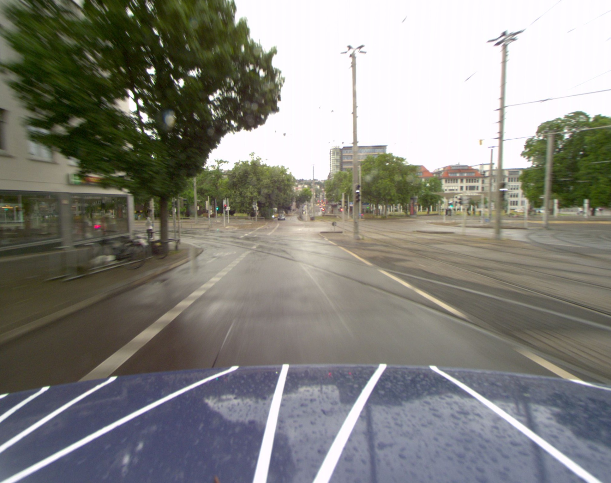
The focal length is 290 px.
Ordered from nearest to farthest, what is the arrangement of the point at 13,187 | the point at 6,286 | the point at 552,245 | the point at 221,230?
1. the point at 6,286
2. the point at 13,187
3. the point at 552,245
4. the point at 221,230

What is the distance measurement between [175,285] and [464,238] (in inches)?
688

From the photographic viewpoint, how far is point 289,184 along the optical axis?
74.7 meters

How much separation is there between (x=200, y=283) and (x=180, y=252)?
5.94 metres

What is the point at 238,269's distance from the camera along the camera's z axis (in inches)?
367

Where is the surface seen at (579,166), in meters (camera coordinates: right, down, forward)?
(56.83, -15.81, 63.36)

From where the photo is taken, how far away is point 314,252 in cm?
1250

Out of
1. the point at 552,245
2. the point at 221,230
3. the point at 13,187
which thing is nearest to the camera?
the point at 13,187

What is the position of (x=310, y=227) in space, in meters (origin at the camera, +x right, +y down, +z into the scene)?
(0.45, -1.80, 35.51)

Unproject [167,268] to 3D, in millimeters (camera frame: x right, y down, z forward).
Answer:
(-4449, 865, 8960)

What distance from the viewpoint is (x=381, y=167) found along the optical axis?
6523 centimetres

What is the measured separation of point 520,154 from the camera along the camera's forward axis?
239ft

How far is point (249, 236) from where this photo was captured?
23338 millimetres

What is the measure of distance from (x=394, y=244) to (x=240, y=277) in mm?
9928

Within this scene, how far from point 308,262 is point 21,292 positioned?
7395 mm

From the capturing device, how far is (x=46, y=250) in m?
11.8

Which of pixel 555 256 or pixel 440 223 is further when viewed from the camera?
pixel 440 223

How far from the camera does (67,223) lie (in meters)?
12.7

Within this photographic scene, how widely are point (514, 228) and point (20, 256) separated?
40803 millimetres

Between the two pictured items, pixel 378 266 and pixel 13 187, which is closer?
pixel 378 266

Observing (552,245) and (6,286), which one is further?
(552,245)

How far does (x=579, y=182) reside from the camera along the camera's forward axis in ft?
218

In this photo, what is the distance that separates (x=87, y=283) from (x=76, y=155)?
12.4 ft
